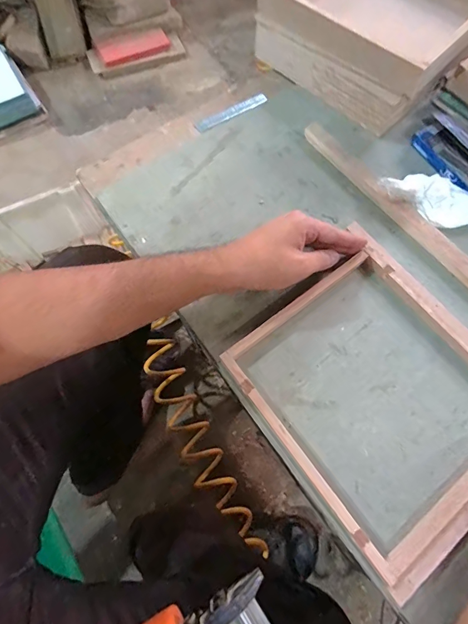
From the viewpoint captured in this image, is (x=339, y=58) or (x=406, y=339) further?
(x=339, y=58)

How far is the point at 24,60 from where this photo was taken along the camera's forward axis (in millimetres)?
1180

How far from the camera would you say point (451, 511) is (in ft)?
0.96

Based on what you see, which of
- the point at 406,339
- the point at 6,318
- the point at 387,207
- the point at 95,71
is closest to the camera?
the point at 6,318

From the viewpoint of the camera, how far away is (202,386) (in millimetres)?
825

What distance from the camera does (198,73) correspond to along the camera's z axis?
117.7 centimetres

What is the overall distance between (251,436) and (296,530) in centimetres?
18.2

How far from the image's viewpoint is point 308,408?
0.34m

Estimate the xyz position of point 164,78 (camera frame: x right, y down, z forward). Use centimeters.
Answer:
(-22.3, -75.7, 117.8)

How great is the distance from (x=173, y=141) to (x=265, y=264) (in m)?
0.24

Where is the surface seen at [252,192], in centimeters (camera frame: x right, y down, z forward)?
(2.1, -13.6, 42.1)

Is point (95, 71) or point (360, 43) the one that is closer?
point (360, 43)

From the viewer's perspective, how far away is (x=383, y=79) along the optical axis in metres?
0.40

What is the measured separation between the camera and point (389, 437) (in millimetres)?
327

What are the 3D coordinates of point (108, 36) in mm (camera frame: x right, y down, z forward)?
(-397, -871, 1148)

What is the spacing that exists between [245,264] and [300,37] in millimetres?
320

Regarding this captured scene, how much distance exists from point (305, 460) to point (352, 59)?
425mm

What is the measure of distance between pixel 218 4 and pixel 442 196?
1.47 metres

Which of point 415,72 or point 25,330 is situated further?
point 415,72

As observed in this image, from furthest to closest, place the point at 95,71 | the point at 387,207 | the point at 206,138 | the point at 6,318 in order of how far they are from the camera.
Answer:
1. the point at 95,71
2. the point at 206,138
3. the point at 387,207
4. the point at 6,318

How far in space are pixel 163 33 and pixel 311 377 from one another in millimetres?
1319

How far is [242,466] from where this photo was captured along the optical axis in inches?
30.30

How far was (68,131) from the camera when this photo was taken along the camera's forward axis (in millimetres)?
1121
